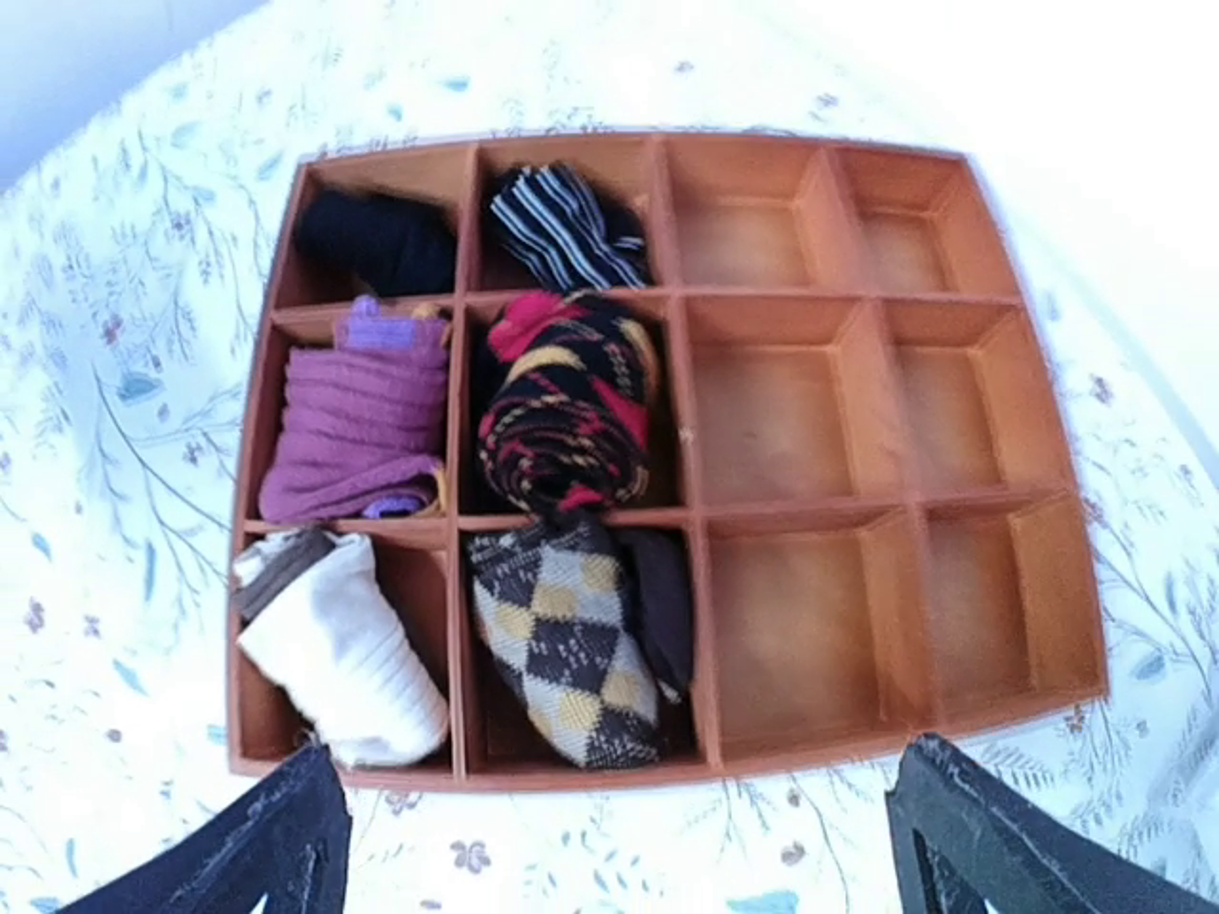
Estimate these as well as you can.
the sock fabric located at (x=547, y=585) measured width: 4.5 centimeters.
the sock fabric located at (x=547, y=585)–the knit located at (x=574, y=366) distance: 7.1 centimeters.
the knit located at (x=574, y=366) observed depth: 21.1 centimeters.
